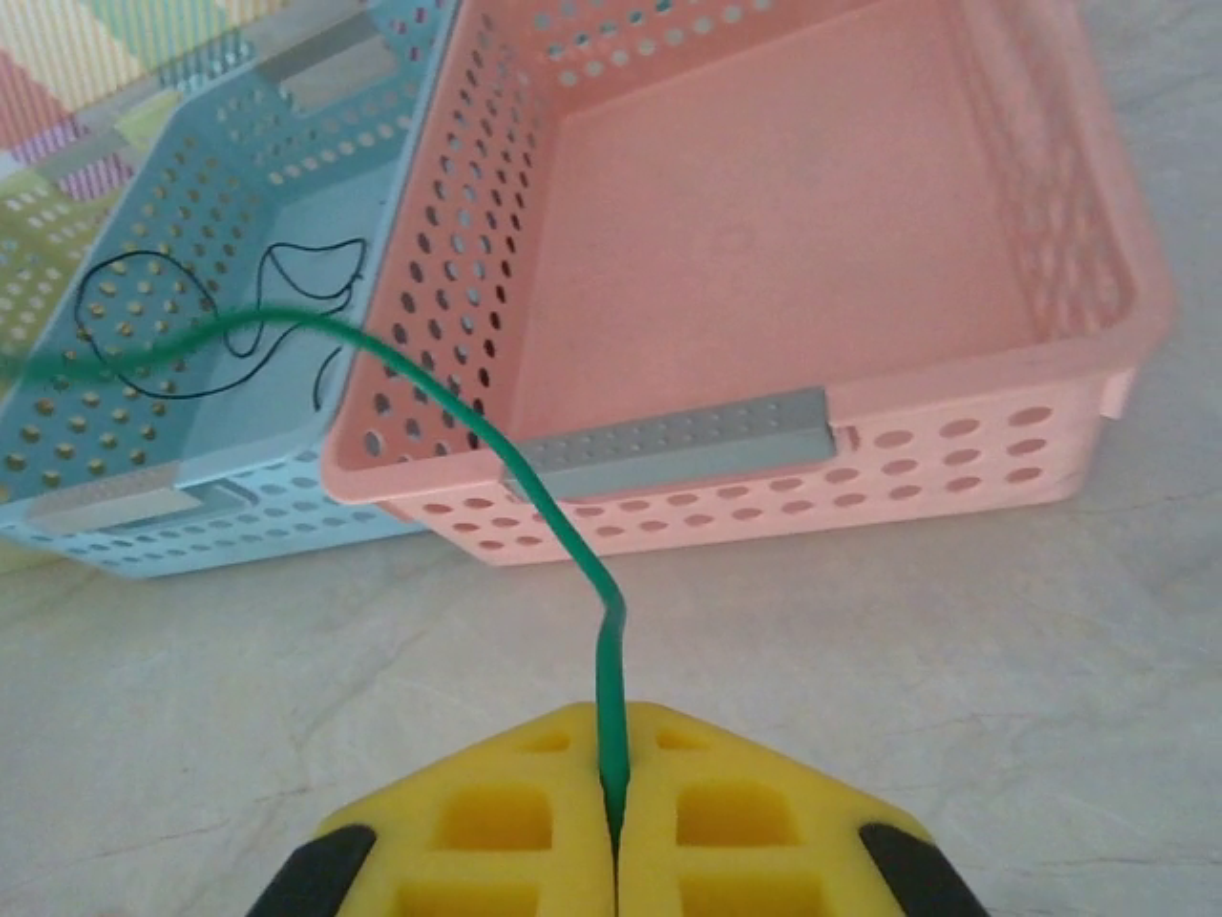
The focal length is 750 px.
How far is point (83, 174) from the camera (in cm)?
51.2
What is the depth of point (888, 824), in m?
0.06
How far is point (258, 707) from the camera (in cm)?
29.3
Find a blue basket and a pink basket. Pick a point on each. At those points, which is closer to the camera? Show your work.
Blue basket: pixel (138, 476), depth ≈ 25.2 cm
Pink basket: pixel (694, 220), depth ≈ 32.4 cm
Comparison: 25.2 < 32.4
Closer to the camera: blue basket
